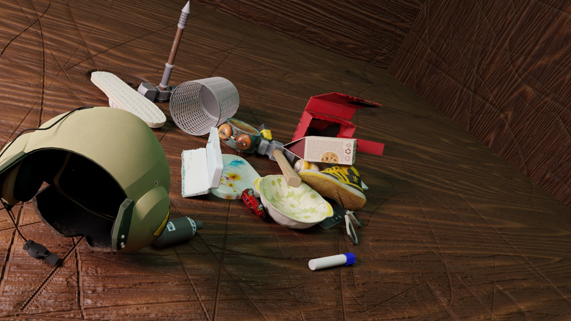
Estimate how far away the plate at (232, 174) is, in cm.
109.4
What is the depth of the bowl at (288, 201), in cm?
104.1
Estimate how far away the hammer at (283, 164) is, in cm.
114.7
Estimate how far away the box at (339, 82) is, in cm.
140.0
